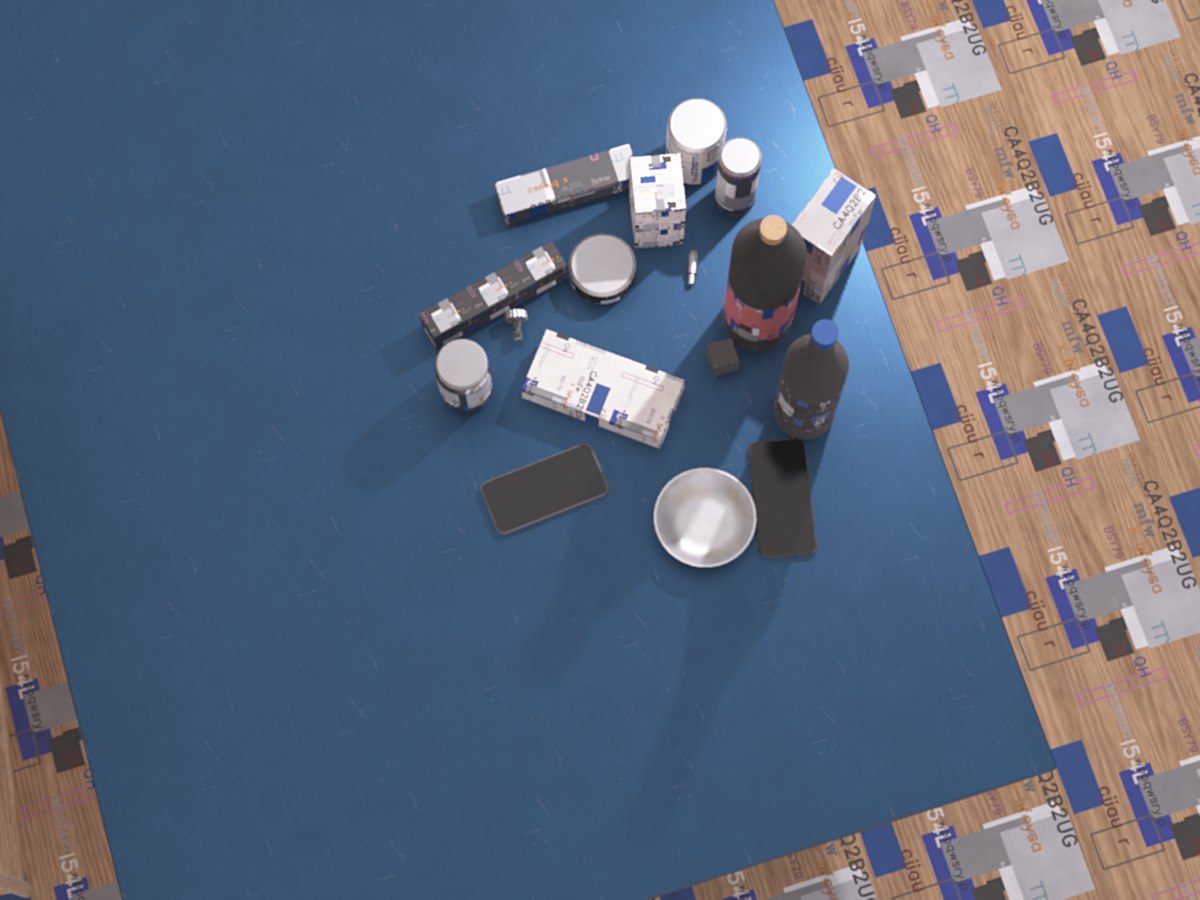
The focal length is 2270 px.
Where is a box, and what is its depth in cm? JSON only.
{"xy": [494, 295], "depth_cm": 283.9}
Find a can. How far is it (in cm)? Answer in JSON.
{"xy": [602, 268], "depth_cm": 285.9}
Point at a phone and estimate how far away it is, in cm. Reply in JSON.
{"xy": [782, 498], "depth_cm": 280.2}
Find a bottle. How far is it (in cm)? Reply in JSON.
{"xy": [811, 382], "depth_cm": 263.7}
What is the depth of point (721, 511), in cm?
280.2
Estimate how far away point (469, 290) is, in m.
2.841
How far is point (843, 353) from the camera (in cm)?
264.9
